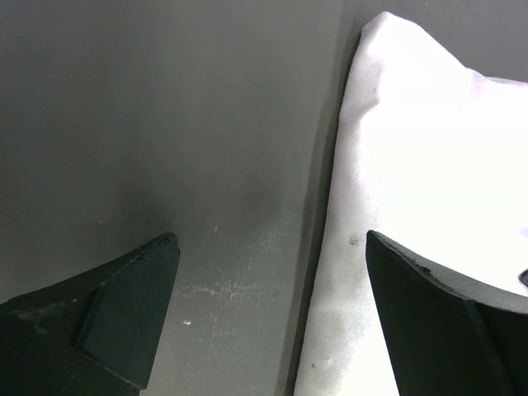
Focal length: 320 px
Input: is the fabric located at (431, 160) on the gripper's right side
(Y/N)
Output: Y.
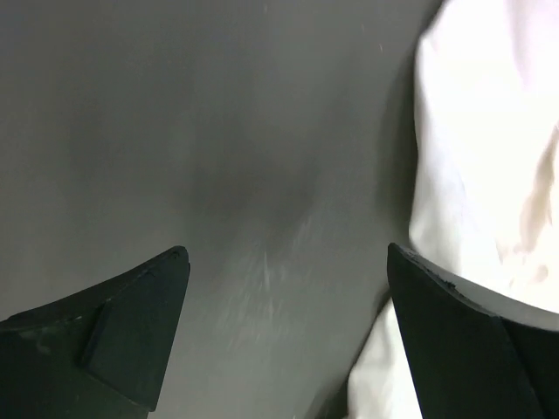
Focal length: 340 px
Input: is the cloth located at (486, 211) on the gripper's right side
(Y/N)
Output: Y.
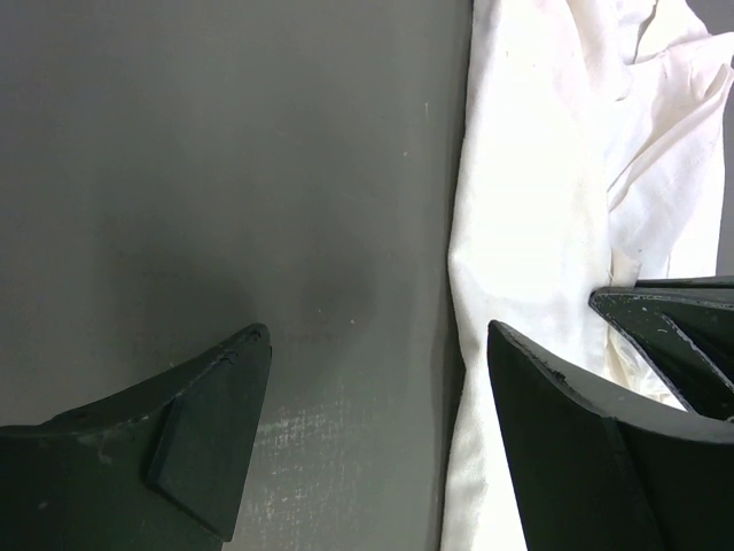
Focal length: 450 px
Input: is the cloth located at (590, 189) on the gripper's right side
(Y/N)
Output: Y.
